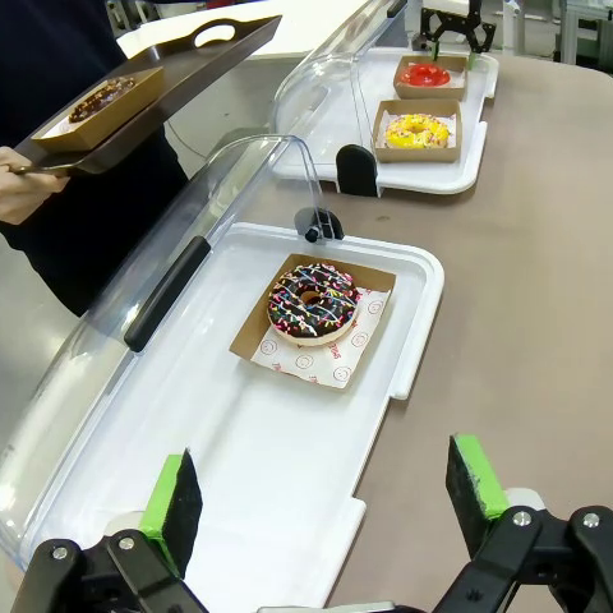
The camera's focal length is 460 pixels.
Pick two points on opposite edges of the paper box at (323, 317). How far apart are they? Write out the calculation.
Actual size ~ 12.5 cm
Opposite edges: (262, 295), (371, 336)
Size in the image = sqrt((371 - 262)**2 + (336 - 295)**2) = 116 px
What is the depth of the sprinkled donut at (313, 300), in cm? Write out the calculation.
Actual size ~ 9.0 cm
Opposite edges: (268, 304), (355, 304)
Size in the image = 355 - 268 = 87 px
Depth = focal length * actual size / size in the image = 460 * 9.0 / 87 = 47.6 cm
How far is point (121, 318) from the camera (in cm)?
32.5
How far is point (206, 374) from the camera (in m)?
0.48
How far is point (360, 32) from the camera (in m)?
0.56
